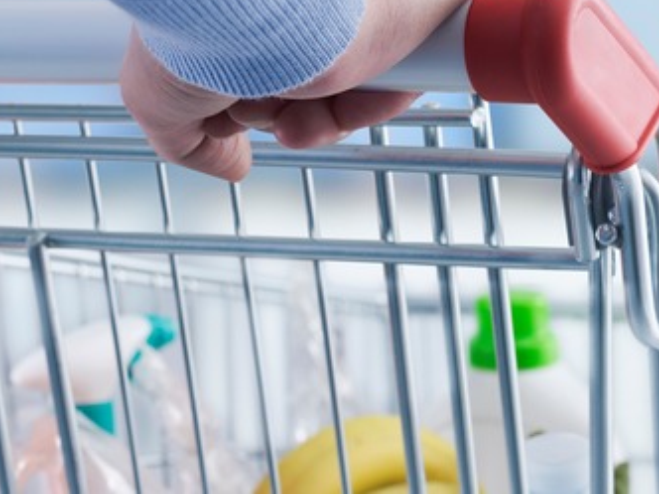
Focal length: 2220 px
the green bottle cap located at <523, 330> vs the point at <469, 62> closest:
The point at <469, 62>
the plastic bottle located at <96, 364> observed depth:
1343 millimeters
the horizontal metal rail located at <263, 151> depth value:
889 millimeters
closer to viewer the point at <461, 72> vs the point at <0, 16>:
The point at <461, 72>
